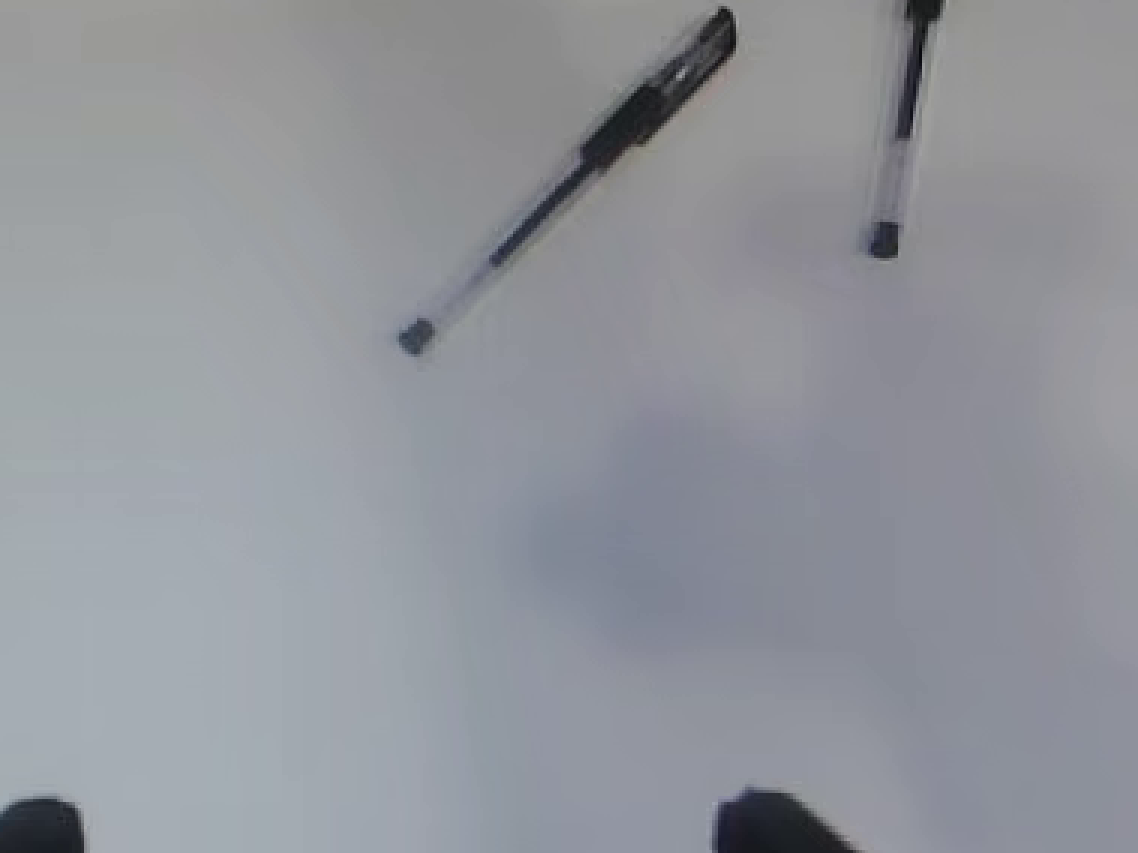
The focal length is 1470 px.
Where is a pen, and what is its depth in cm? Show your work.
Pixel: (680, 79)
Edge pixels: (408, 350), (735, 22)
Apparent size = √((735 - 408)² + (350 - 22)²) = 463 px
Real size ≈ 14.8 cm
Depth = focal length · real size / apparent size = 1470 · 14.8 / 463 = 47.0 cm
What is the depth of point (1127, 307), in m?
0.447
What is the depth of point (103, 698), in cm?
40.2
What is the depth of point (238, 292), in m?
0.435
